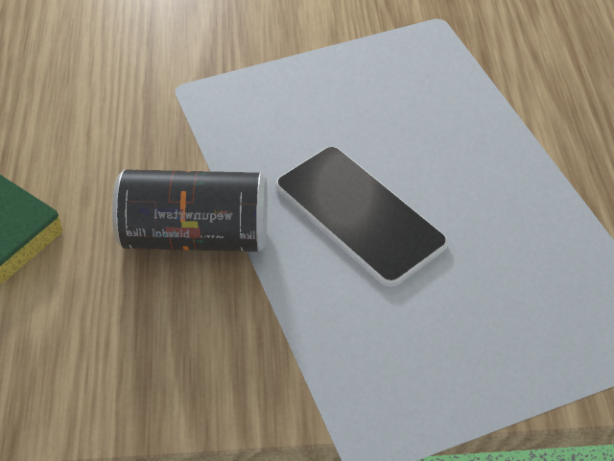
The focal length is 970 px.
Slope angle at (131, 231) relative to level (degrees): 74
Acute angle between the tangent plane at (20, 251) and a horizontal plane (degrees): 88
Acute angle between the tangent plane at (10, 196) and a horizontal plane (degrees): 0
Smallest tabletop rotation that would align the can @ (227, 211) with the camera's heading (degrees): 89
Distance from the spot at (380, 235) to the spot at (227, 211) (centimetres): 13.7
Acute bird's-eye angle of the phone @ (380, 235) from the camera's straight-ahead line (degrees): 41
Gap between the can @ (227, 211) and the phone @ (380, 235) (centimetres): 2.6
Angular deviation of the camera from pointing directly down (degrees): 39
